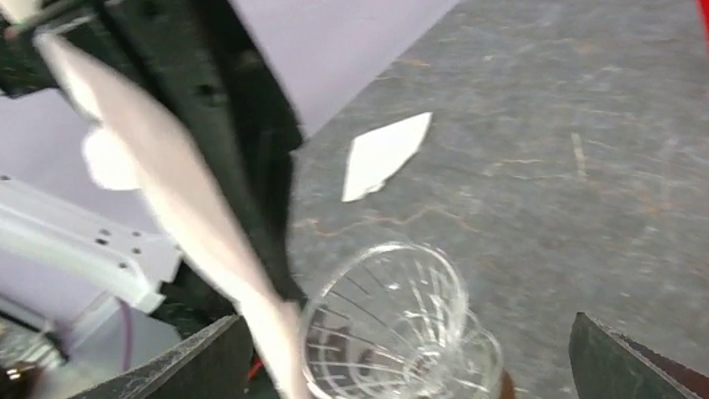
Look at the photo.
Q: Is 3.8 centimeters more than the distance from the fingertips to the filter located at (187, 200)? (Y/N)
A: N
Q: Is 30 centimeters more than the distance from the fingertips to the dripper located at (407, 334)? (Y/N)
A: Y
